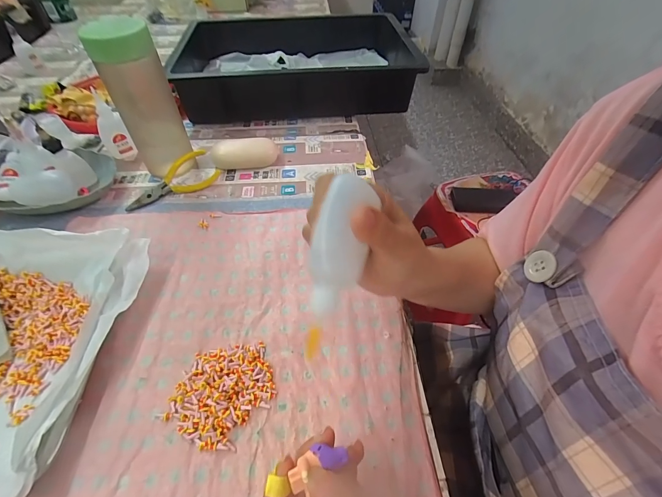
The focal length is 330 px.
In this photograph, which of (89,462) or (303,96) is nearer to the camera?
(89,462)

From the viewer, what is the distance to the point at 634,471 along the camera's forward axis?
0.568 ft

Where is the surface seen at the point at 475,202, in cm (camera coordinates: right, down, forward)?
(37.3, -12.1, 84.9)

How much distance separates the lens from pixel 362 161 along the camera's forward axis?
50.3cm

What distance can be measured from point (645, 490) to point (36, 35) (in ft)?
5.051

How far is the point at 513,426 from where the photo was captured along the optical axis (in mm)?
255

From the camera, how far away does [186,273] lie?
0.368 metres

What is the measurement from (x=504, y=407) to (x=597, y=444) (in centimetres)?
7.9

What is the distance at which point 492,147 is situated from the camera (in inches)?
76.30

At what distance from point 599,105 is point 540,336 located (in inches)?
6.51

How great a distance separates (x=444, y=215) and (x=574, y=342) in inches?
28.40

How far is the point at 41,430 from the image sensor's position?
0.797 ft

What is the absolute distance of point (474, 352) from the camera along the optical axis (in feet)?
1.330

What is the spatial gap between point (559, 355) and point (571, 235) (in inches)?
3.26

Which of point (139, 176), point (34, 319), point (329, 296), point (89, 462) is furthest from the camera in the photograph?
point (139, 176)

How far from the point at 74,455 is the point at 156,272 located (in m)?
0.172

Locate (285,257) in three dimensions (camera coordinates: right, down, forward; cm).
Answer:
(-5.4, 1.0, 38.2)

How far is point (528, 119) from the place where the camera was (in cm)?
183.1

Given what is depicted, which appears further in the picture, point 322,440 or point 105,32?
point 105,32

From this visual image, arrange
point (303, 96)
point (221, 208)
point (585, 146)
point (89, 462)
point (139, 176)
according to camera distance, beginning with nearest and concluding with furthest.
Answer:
point (585, 146) → point (89, 462) → point (221, 208) → point (139, 176) → point (303, 96)

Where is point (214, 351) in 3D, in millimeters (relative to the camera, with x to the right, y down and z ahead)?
(-110, 96, 308)

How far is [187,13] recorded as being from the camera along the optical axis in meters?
1.071

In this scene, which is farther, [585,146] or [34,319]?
[34,319]
